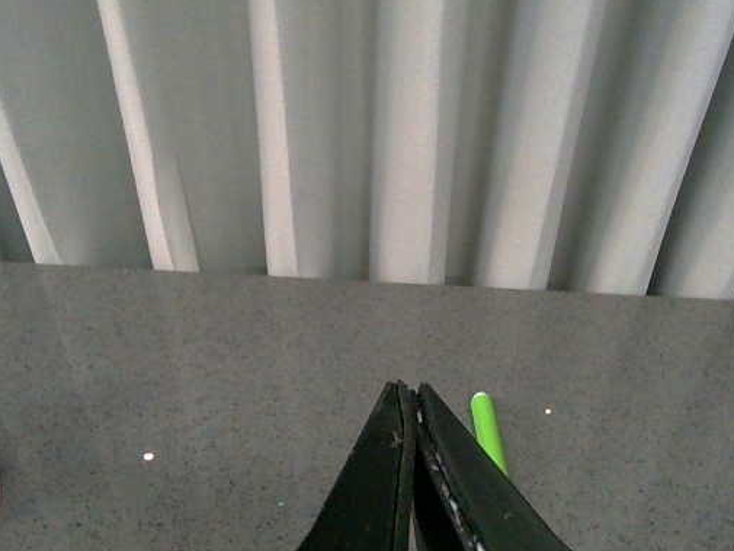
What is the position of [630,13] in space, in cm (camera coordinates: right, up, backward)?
(21.7, 21.6, -48.0)

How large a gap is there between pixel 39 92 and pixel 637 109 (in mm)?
527

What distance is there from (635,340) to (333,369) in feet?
0.90

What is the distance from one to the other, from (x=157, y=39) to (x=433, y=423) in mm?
490

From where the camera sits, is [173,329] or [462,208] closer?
[173,329]

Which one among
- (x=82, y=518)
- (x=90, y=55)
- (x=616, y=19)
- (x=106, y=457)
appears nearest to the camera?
(x=82, y=518)

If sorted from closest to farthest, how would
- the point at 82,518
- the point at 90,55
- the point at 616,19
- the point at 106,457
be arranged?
1. the point at 82,518
2. the point at 106,457
3. the point at 616,19
4. the point at 90,55

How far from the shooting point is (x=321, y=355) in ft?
1.62

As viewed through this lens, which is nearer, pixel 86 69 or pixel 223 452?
pixel 223 452

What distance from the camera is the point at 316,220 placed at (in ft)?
1.88

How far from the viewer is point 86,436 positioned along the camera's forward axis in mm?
409

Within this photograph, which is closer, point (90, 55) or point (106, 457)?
point (106, 457)

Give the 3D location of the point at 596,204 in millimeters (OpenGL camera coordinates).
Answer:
(223, 69, -570)

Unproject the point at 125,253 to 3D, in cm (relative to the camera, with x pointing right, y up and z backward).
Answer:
(-27.2, 2.4, -64.2)

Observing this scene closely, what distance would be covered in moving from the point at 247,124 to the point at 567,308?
0.35 m

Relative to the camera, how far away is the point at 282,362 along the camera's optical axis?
48.6 cm

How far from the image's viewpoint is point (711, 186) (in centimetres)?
53.3

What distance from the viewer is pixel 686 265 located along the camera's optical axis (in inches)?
22.91

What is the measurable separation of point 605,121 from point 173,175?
406 mm

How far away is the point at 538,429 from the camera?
1.399ft

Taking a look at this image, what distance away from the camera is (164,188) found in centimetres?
55.0

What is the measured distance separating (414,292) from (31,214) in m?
0.39

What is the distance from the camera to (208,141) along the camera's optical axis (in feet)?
1.82
